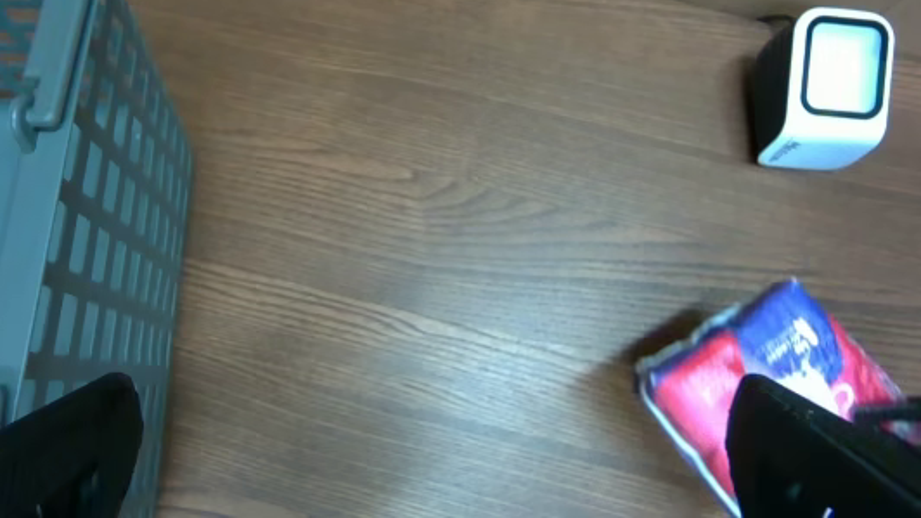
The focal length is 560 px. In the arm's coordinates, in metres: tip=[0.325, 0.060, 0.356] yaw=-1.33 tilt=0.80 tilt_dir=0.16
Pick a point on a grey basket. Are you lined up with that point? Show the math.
Grey basket: pixel (32, 155)
Spot straight below the gripper: (382, 404)
Error right in the picture: about -0.138 m
Error up in the picture: about 0.086 m
Picture right, in the arm's axes = (cos(yaw), sin(yaw)) = (cos(-1.33), sin(-1.33)) = (0.238, -0.971)
Picture up, in the arm's axes = (-sin(yaw), cos(yaw)) = (0.971, 0.238)
Move = error right * picture right + error up * picture up = -0.138 * (0.238, -0.971) + 0.086 * (0.971, 0.238) = (0.051, 0.154) m
Goal = tip + move = (0.325, 0.060) + (0.051, 0.154) = (0.376, 0.214) m
Distance to move = sqrt(0.051^2 + 0.154^2) = 0.162 m
Lined up (within 0.02 m)? 0.162 >= 0.02, so no
